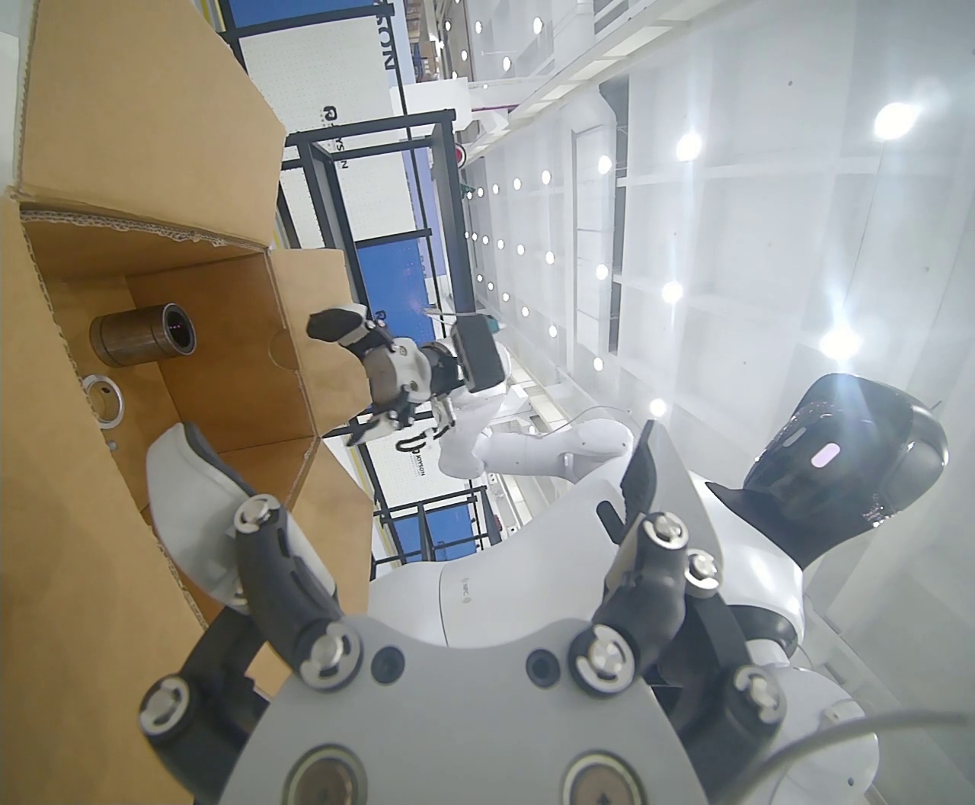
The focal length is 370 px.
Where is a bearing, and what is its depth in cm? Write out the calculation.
Position in the image: (141, 335)
Opposite edges: (137, 308), (147, 362)
Apparent size = √((147 − 137)² + (362 − 308)²) = 55 px
True size ≈ 5.0 cm
Distance = focal length × true size ÷ apparent size = 370 × 5.0 ÷ 55 = 33.6 cm
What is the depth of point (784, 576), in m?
0.411
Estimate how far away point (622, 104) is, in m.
5.121
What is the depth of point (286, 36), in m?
2.054
